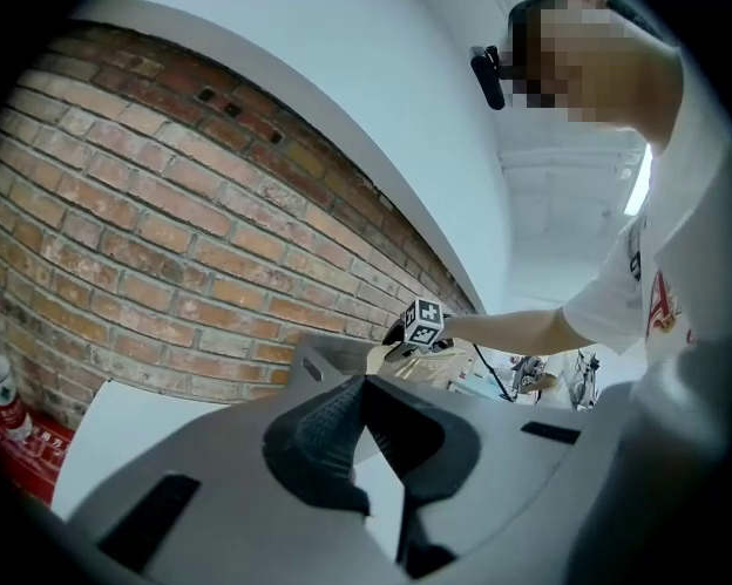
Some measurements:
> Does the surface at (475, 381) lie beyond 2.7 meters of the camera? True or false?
false
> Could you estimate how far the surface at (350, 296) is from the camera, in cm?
52.9 centimeters
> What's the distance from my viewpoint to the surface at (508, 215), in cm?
165.1 centimeters
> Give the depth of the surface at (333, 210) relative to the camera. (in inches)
17.2 inches
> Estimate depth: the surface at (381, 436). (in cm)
8.6 centimeters
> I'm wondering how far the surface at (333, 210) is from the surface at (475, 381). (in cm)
216.1 centimeters
